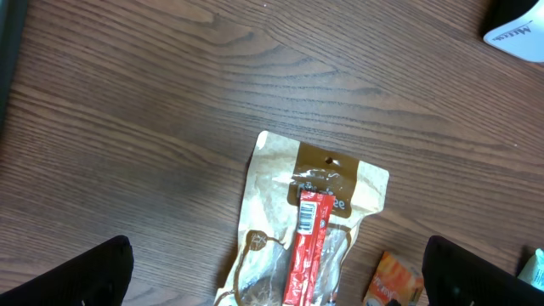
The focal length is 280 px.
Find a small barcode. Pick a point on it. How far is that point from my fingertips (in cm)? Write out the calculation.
Where the fingertips would meet: pixel (270, 251), depth ≈ 9.5 cm
Small barcode: pixel (307, 215), depth ≈ 26.4 cm
Forward = object depth - fingertip depth = 26.4 - 9.5 = 16.9 cm
Right of the fingertips ≈ 3.3 cm
Down from the fingertips ≈ 2.5 cm
Distance = √(forward² + right² + down²) = √(16.9² + 3.3² + 2.5²) = 17.4 cm
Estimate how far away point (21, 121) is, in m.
0.244
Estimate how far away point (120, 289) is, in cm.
9.0
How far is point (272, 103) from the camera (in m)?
0.278
